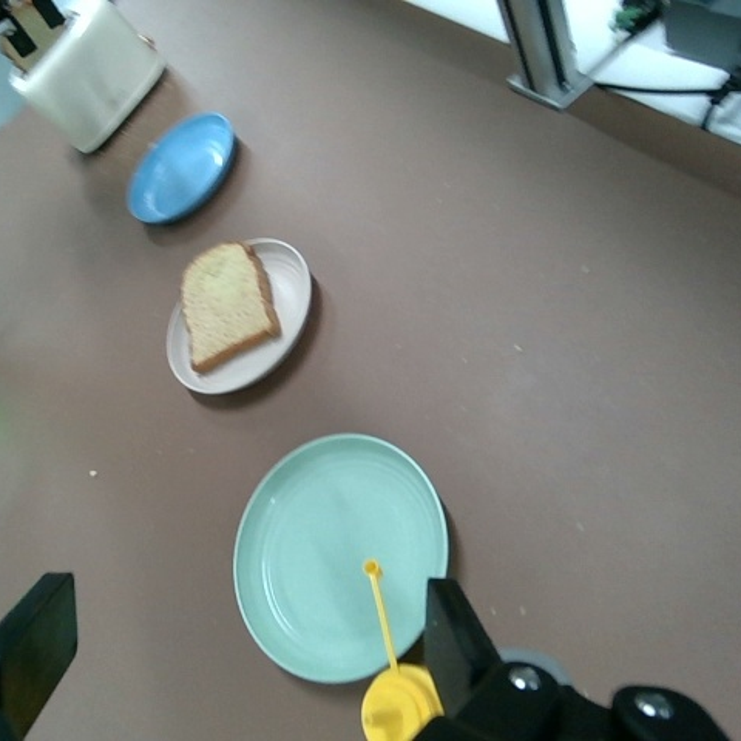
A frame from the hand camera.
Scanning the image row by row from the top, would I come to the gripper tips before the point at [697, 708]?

Yes

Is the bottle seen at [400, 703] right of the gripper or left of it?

Right

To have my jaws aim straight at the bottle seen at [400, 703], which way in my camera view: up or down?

Down

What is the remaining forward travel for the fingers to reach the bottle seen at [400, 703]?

Approx. 11.5 centimetres

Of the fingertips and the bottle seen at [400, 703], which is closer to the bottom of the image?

The bottle seen at [400, 703]

